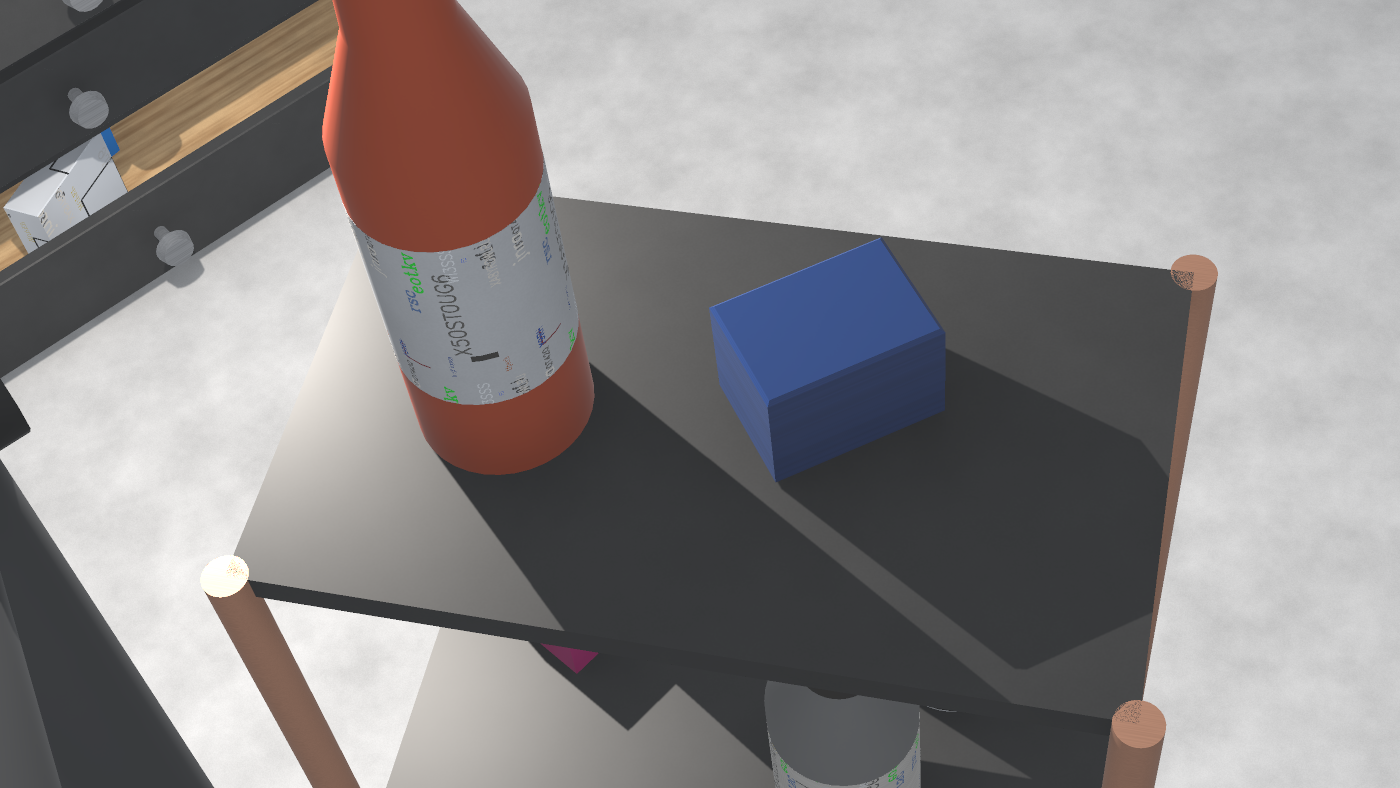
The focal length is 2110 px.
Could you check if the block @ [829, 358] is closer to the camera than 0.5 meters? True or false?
False.
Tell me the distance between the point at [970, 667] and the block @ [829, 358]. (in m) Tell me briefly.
Around 0.103 meters, point to point.
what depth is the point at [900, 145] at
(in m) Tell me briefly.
About 1.623 meters from the camera.
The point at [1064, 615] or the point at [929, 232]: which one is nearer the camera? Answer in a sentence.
The point at [1064, 615] is closer to the camera.
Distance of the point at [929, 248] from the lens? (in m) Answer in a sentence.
Its depth is about 0.732 meters.
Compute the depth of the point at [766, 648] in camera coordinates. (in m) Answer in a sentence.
The camera is 0.646 meters from the point at [766, 648].
